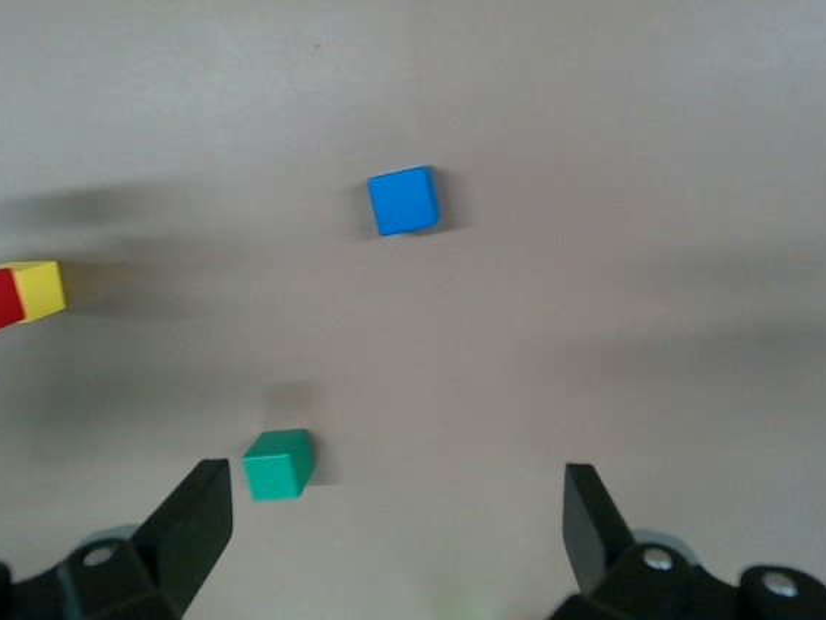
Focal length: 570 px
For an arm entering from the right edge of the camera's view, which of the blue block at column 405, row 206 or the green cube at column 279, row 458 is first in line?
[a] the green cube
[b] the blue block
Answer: [b]
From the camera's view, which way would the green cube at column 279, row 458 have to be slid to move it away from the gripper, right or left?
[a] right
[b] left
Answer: [b]
